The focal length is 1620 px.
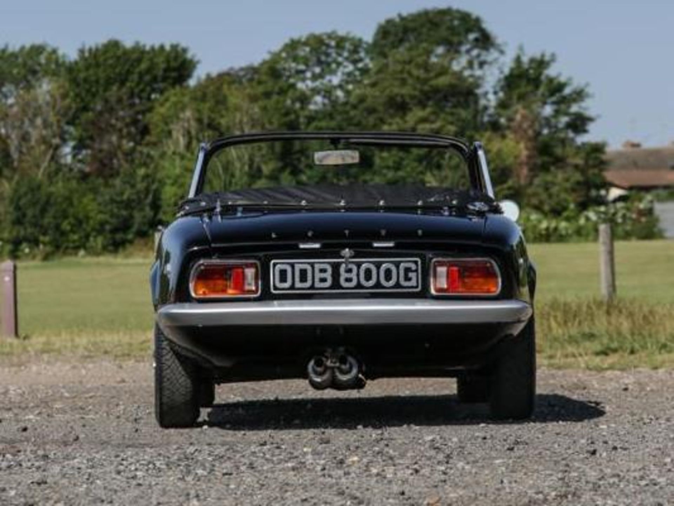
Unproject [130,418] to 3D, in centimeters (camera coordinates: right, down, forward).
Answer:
(-114, 91, 892)

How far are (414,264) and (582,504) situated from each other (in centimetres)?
244

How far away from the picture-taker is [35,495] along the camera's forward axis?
5523 millimetres

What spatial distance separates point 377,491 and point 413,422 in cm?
276

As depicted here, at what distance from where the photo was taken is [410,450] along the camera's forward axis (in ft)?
21.9

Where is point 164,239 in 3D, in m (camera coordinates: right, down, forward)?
(-0.85, -0.07, 7.96)

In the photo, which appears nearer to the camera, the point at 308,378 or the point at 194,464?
the point at 194,464

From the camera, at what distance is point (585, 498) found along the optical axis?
528 centimetres

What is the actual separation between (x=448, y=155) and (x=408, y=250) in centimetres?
6963

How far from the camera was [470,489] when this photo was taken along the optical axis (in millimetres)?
5543

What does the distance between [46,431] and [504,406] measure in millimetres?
2309

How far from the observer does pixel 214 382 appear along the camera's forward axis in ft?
26.9

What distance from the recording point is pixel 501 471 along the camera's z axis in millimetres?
5984

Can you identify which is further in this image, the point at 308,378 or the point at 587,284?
the point at 587,284

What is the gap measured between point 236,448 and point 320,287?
99 centimetres

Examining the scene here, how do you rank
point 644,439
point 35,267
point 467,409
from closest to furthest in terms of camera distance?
1. point 644,439
2. point 467,409
3. point 35,267

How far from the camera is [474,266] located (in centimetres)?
746

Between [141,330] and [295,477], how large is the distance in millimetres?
14775

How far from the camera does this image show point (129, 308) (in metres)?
31.1

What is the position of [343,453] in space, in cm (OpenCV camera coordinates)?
(3, 82, 658)

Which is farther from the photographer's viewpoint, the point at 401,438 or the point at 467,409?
the point at 467,409

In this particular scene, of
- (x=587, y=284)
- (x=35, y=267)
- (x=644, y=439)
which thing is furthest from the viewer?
(x=35, y=267)

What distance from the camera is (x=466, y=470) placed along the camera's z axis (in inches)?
237
